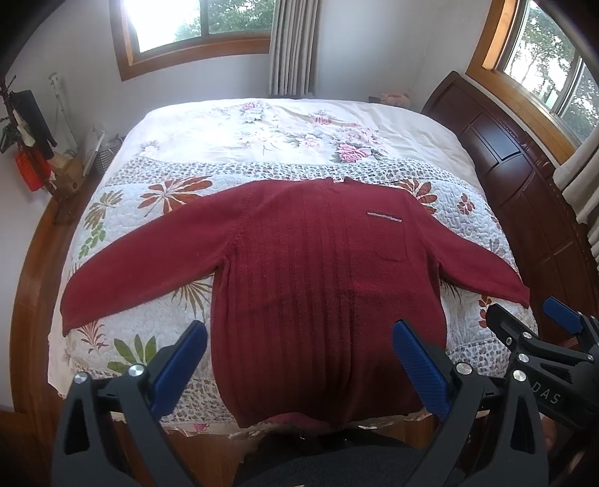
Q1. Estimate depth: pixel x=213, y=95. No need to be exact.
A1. 154 cm

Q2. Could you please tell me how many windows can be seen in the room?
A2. There are two windows in view.

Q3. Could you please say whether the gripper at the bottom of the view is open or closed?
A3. The gripper is open, with its fingers spread wide apart.

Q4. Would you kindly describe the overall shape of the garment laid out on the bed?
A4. Roughly a T shape

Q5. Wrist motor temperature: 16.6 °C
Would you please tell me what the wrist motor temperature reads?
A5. 16.6 °C

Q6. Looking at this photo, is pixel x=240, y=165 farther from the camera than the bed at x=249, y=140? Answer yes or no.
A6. no

